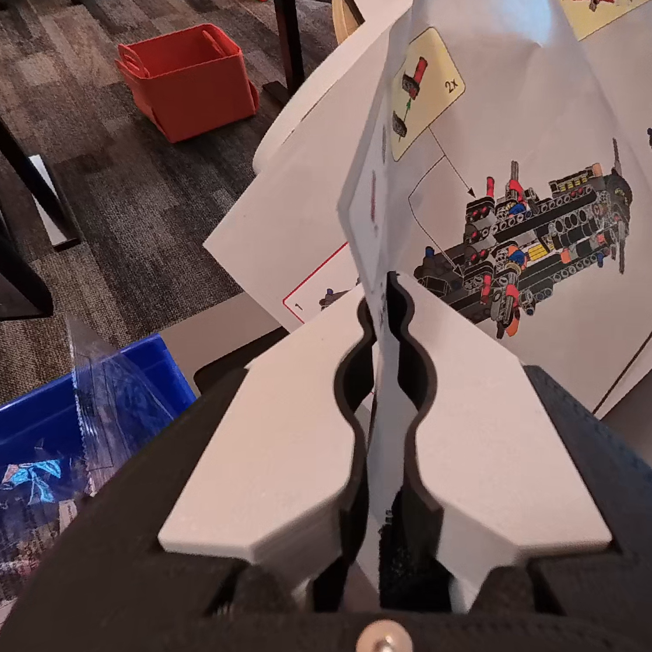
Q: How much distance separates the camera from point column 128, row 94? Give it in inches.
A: 89.3 inches
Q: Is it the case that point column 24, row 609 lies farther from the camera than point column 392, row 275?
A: no
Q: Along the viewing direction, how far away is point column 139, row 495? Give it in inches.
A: 2.9 inches
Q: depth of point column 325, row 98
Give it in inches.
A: 7.1 inches
